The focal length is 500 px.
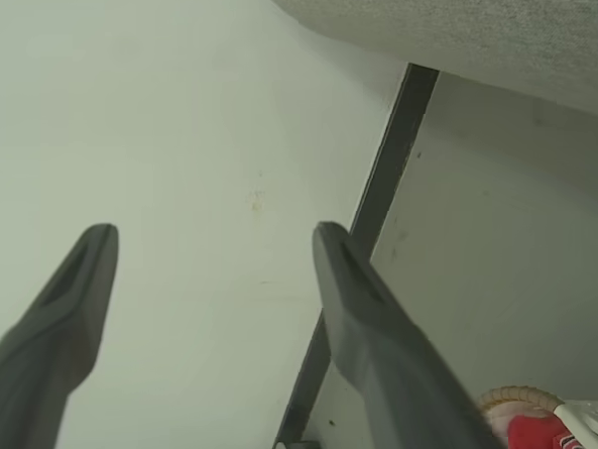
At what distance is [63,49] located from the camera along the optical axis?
1.436 feet

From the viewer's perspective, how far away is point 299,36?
0.529 m

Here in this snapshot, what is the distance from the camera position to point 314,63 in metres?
0.551

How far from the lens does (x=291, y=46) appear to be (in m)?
0.533

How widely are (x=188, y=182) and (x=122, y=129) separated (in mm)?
95

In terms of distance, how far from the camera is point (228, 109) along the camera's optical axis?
53.4 centimetres

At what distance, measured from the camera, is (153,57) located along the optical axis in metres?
0.479

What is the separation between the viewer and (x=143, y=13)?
0.459 meters

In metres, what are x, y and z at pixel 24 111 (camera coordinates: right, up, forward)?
(-0.266, 0.109, 0.442)

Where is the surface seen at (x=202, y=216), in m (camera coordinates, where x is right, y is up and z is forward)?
(-0.113, 0.009, 0.569)

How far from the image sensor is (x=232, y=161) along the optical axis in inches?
22.03

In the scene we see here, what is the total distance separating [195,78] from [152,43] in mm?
57

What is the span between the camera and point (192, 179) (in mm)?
546

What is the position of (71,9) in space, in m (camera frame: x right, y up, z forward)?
(-0.215, 0.203, 0.428)
